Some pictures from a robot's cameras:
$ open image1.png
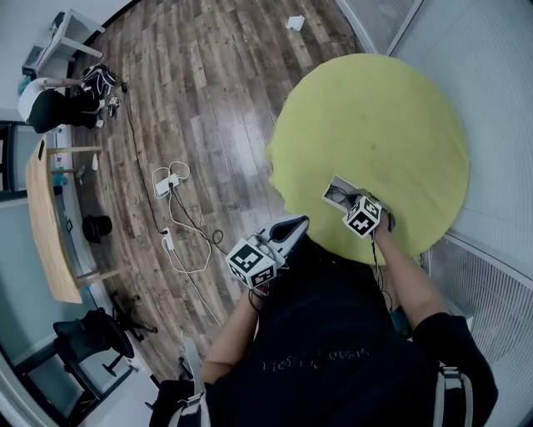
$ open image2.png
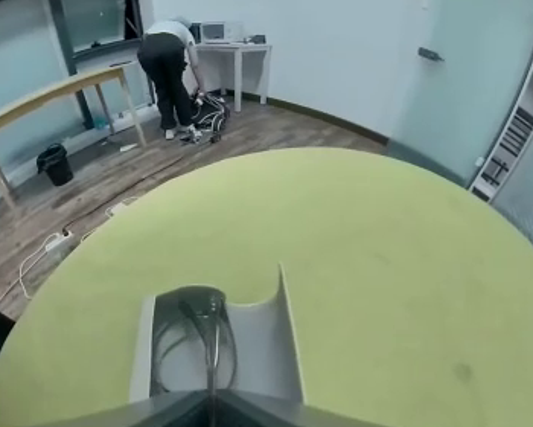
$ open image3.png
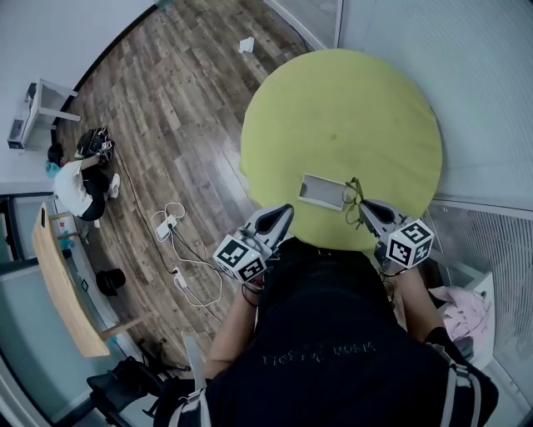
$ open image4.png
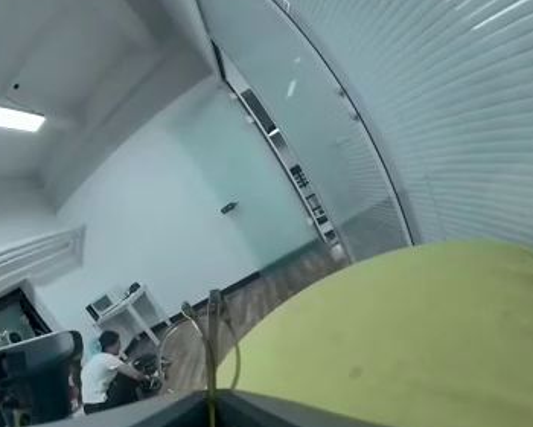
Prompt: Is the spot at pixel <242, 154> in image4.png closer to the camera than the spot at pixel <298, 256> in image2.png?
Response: No.

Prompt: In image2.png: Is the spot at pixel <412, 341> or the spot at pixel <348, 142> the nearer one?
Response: The spot at pixel <412, 341>.

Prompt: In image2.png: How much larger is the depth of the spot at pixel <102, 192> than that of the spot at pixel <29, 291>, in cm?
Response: 64.3 centimeters.

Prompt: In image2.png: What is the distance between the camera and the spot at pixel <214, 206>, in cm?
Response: 24.8 centimeters.

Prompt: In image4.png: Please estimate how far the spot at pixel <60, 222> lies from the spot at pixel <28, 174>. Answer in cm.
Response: 95.3 centimeters.

